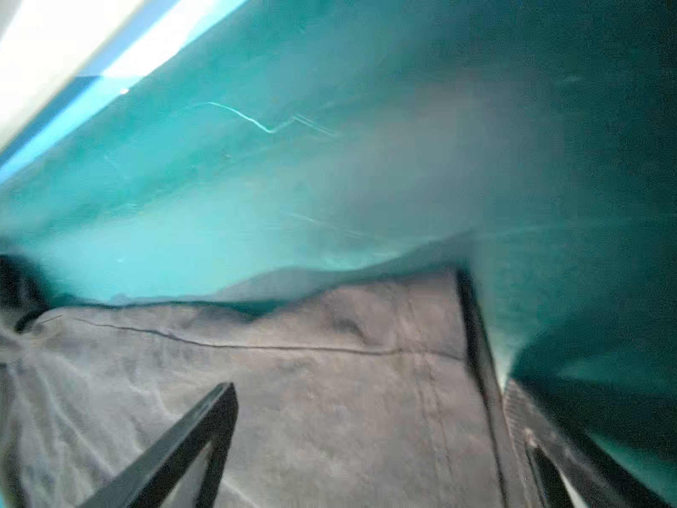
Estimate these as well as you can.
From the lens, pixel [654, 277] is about 0.071 m away.
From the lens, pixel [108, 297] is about 0.243 m away.
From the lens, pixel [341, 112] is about 0.115 m away.
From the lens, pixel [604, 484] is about 0.059 m away.
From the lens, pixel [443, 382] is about 0.106 m away.
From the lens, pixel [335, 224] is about 0.123 m away.
